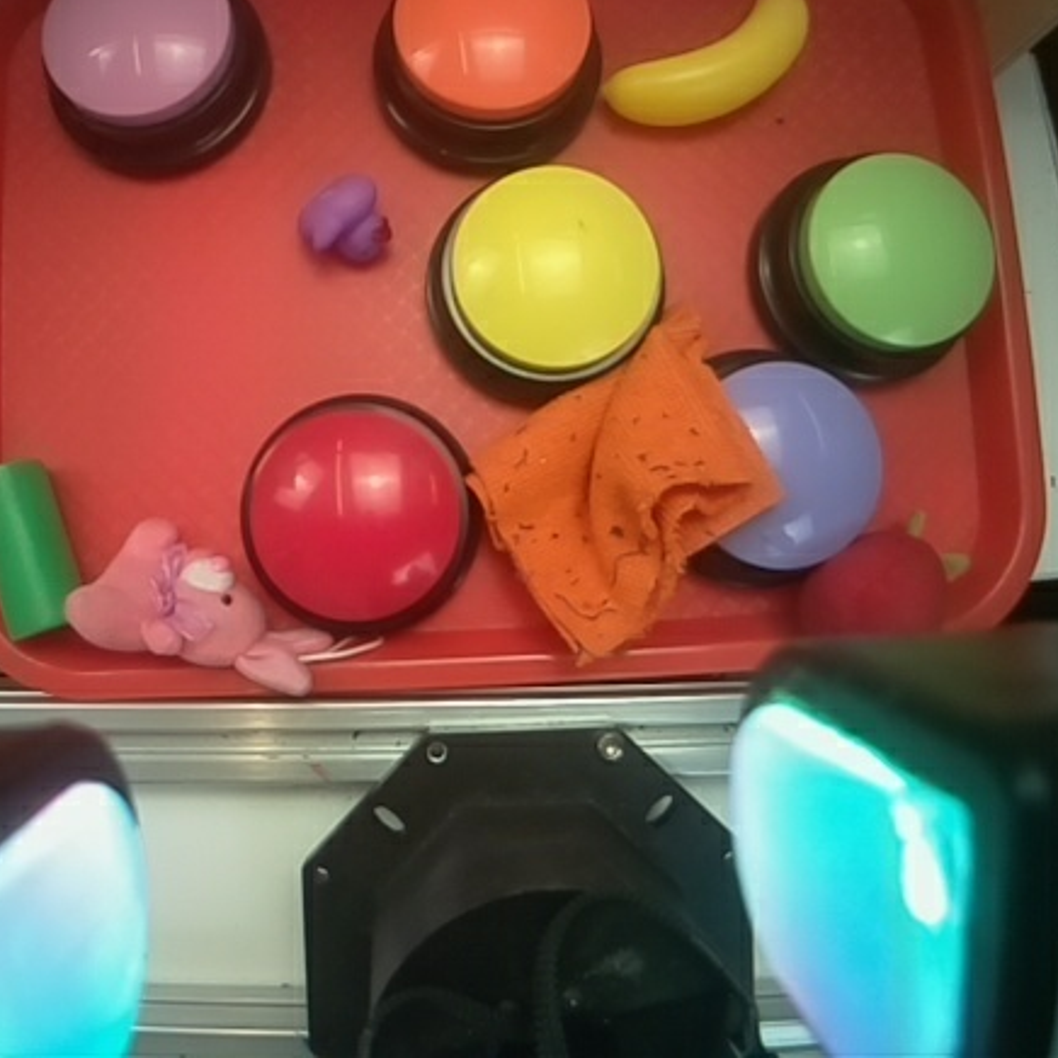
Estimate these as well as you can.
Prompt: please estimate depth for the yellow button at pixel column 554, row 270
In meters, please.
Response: around 0.270 meters

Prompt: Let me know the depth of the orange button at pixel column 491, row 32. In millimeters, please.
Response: around 277 millimeters

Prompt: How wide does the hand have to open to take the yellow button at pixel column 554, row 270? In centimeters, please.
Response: around 7.5 centimeters

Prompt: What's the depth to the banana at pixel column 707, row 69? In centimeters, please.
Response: around 28.9 centimeters

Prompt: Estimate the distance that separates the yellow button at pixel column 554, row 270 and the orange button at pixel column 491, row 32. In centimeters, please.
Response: around 9.0 centimeters

